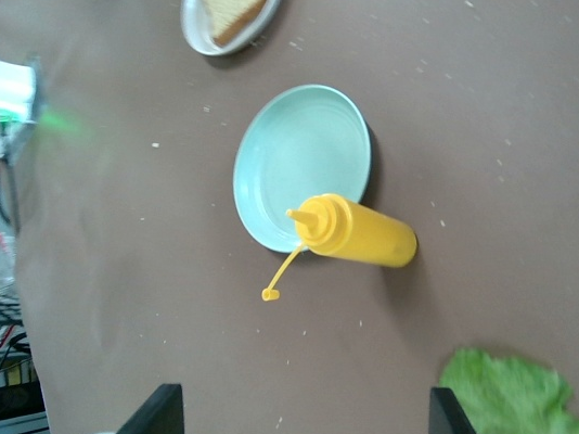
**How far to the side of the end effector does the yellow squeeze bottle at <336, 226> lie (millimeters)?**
Right by 11 mm

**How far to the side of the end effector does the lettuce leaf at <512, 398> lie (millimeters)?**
Right by 159 mm

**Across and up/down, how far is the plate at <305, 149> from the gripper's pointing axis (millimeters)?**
Left by 26 mm, up by 134 mm

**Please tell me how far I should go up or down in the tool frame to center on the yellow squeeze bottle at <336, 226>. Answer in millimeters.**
Up by 56 mm

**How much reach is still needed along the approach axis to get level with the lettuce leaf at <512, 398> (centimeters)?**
Approximately 18 cm

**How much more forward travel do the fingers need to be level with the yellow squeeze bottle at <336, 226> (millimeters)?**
Approximately 146 mm

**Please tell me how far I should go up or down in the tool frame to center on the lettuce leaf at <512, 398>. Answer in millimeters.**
Down by 92 mm

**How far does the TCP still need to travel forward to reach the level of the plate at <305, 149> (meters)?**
Approximately 0.37 m

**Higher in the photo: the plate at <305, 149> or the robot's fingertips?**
The plate at <305, 149>

